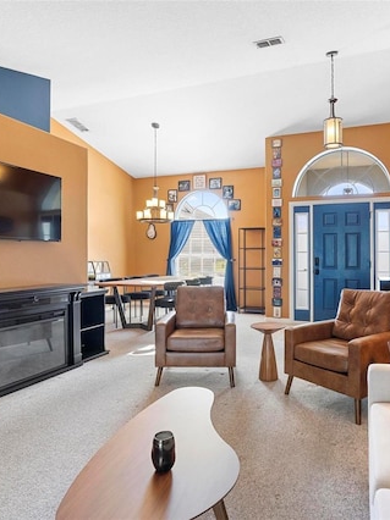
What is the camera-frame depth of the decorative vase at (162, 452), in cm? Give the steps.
Edges: (163, 430), (163, 473)
True size parallel to the image plane ~ 15.8 cm
Size in the image = 473 - 430 = 43 px
Focal length ~ 360 px
Depth = focal length * true size / size in the image = 360 * 15.8 / 43 = 132.3 cm
